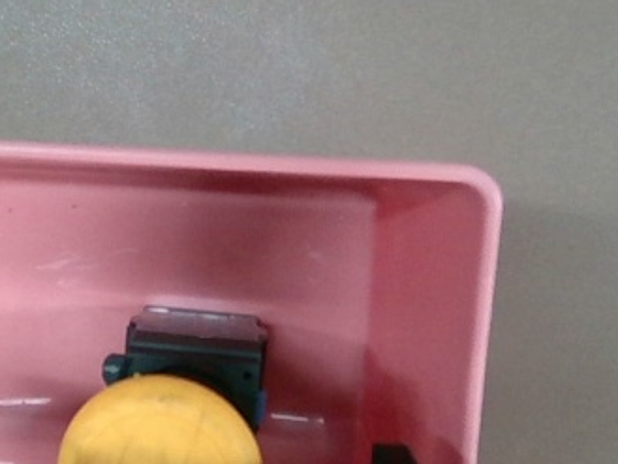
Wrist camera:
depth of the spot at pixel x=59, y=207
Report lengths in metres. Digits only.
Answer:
0.200
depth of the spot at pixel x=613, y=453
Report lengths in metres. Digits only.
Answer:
0.235
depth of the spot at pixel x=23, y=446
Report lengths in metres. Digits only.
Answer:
0.210
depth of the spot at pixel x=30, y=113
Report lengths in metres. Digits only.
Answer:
0.196
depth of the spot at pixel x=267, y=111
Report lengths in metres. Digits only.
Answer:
0.205
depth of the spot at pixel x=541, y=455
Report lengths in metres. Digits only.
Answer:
0.232
